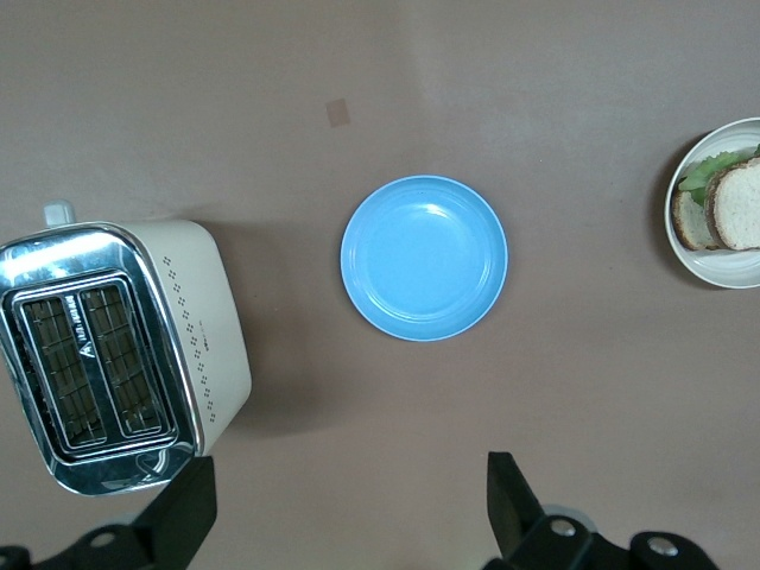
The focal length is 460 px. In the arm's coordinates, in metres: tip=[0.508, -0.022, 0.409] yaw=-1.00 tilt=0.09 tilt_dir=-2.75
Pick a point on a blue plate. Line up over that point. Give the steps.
Blue plate: pixel (423, 252)
Spot straight below the gripper: (380, 281)
Offset right in the picture ≈ 0.052 m
Offset up in the picture ≈ 0.034 m
Picture right, in the arm's axes = (cos(yaw), sin(yaw)) = (cos(-1.00), sin(-1.00)) = (0.540, -0.841)
Picture up, in the arm's axes = (-sin(yaw), cos(yaw)) = (0.841, 0.540)
Move = offset right × picture right + offset up × picture up = 0.052 × (0.540, -0.841) + 0.034 × (0.841, 0.540) = (0.057, -0.025) m
New position = tip + move = (0.508, -0.022) + (0.057, -0.025) = (0.565, -0.047) m
Distance to move = √(0.057² + (-0.025)²) = 0.062 m
Lined up before moving (within 0.02 m)? 0.062 ≥ 0.02, so no
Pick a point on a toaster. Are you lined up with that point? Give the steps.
Toaster: pixel (122, 343)
Spot straight below the gripper: (380, 281)
Offset right in the picture ≈ -0.236 m
Offset up in the picture ≈ -0.030 m
Picture right, in the arm's axes = (cos(yaw), sin(yaw)) = (cos(-1.00), sin(-1.00)) = (0.540, -0.841)
Picture up, in the arm's axes = (-sin(yaw), cos(yaw)) = (0.841, 0.540)
Move = offset right × picture right + offset up × picture up = -0.236 × (0.540, -0.841) + (-0.030) × (0.841, 0.540) = (-0.153, 0.182) m
New position = tip + move = (0.508, -0.022) + (-0.153, 0.182) = (0.355, 0.160) m
Distance to move = √((-0.153)² + 0.182²) = 0.238 m
Lined up (within 0.02 m)? 0.238 ≥ 0.02, so no
